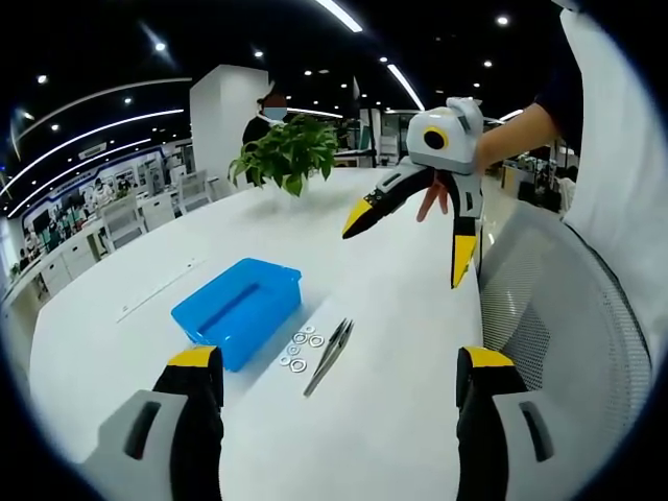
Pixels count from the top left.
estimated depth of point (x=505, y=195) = 3984 millimeters
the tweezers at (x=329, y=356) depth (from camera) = 235 millimeters
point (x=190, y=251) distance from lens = 513 millimeters
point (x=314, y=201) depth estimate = 837 millimeters
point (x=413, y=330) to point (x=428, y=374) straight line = 69 millimeters
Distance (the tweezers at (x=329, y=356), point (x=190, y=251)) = 502 millimeters
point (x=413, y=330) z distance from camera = 260 millimeters
